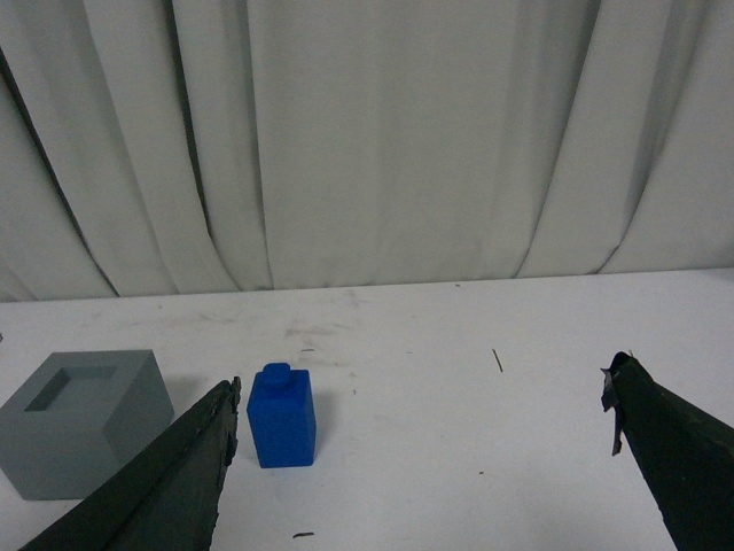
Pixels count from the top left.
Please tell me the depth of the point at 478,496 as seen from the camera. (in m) Roughly 0.354 meters.
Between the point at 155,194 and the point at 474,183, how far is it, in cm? Roughly 36.8 centimeters.
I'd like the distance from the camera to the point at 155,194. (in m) Roughly 0.521 meters.
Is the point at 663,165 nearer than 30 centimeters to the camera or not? No.
